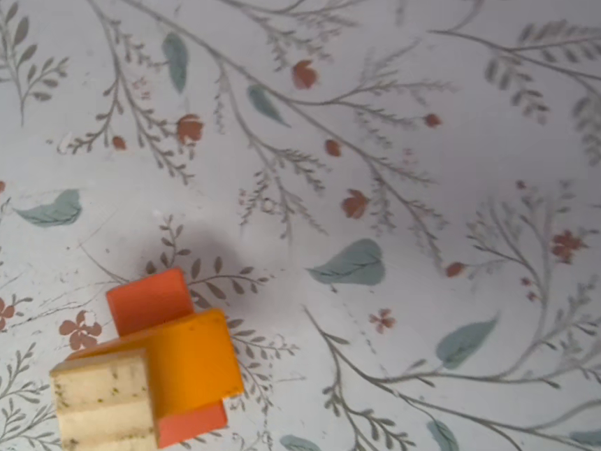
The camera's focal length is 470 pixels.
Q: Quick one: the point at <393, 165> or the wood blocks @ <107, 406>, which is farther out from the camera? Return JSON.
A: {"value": "point at <393, 165>"}
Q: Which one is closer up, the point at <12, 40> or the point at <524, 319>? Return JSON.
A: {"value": "point at <12, 40>"}
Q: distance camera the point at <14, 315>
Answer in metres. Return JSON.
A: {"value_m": 0.179}
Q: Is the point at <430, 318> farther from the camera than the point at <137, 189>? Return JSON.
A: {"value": true}
